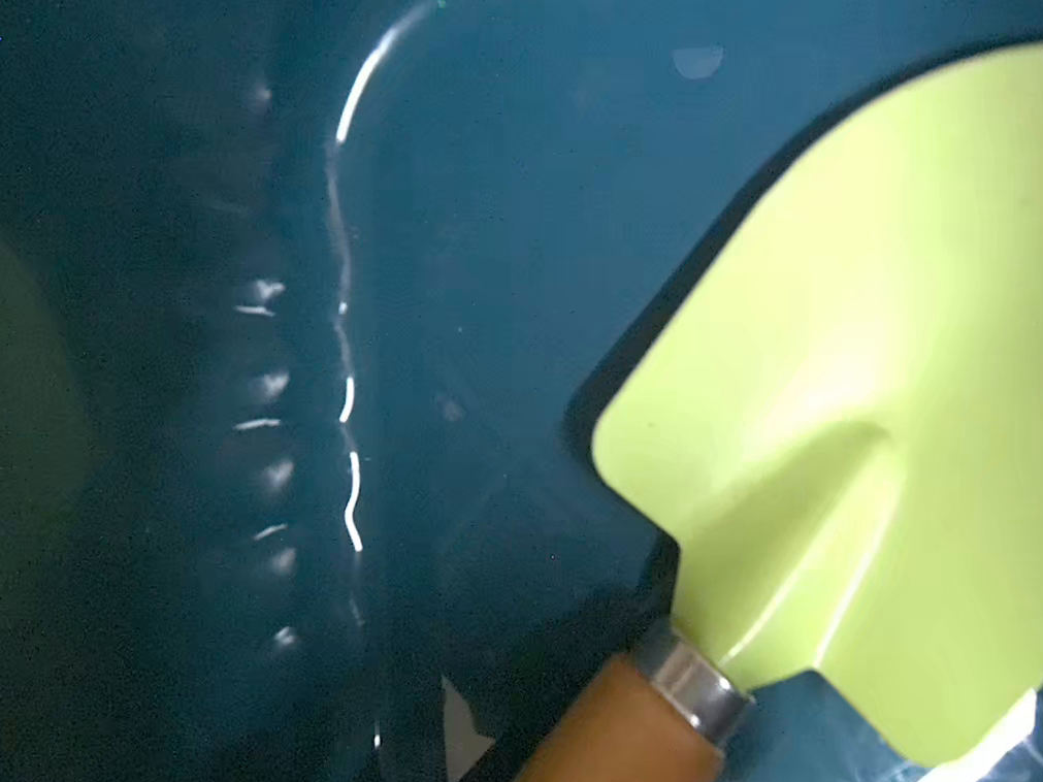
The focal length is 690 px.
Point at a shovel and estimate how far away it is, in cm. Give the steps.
Location: (924, 426)
Edges: (593, 437), (986, 729)
Apparent span = sqrt((986 - 593)**2 + (729 - 437)**2) = 490 px
Real span ~ 7.5 cm
Depth = focal length * real span / apparent span = 690 * 7.5 / 490 = 10.6 cm
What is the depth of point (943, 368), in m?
0.10
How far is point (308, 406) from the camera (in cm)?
12.1
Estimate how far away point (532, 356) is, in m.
0.12
